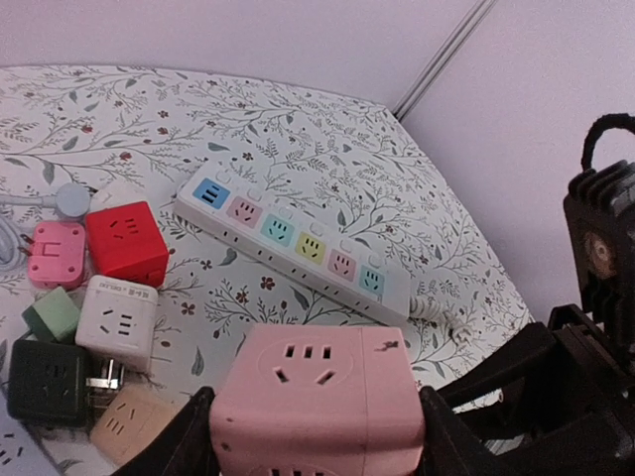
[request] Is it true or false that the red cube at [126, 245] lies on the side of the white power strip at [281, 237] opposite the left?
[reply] False.
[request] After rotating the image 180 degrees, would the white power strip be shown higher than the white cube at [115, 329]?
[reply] No.
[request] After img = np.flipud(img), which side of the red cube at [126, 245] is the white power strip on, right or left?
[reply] Right.
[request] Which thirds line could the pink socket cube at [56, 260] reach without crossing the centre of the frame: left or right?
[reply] Left.
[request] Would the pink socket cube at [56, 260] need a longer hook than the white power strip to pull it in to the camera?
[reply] No.
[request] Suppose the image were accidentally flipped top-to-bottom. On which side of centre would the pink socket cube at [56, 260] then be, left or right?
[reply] Left.
